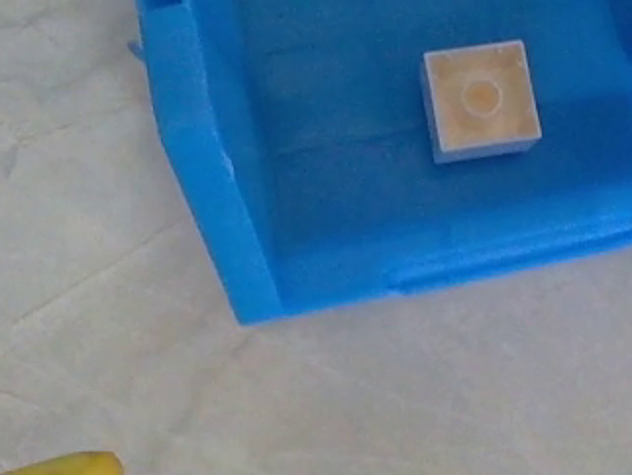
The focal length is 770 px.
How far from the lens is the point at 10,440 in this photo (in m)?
0.252

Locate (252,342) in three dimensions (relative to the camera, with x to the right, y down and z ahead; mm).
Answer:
(-20, 33, 252)

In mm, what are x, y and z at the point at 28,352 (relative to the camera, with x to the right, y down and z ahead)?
(-89, 36, 255)

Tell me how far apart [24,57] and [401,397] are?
0.168 m

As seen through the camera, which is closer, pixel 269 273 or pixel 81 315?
pixel 269 273

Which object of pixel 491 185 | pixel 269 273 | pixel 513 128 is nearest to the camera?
pixel 269 273

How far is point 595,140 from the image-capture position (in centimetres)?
25.0

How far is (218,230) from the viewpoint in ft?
0.554

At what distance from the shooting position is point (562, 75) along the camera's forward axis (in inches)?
10.00

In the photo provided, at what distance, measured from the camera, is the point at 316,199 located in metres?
0.253

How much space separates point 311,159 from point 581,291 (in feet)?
0.327

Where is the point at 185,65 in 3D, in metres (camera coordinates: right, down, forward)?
(-0.024, -0.032, 0.147)

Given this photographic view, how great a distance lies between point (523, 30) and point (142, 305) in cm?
15.7

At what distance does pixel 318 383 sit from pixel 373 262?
2.66 inches

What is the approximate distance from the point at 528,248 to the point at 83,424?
149 mm

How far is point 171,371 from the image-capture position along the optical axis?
252 millimetres

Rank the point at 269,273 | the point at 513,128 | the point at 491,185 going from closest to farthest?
the point at 269,273 < the point at 513,128 < the point at 491,185

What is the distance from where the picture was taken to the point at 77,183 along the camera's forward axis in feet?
0.855

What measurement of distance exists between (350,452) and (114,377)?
0.255 ft

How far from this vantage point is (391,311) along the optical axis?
9.89 inches

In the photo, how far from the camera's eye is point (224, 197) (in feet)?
0.526

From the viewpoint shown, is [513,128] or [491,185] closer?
[513,128]
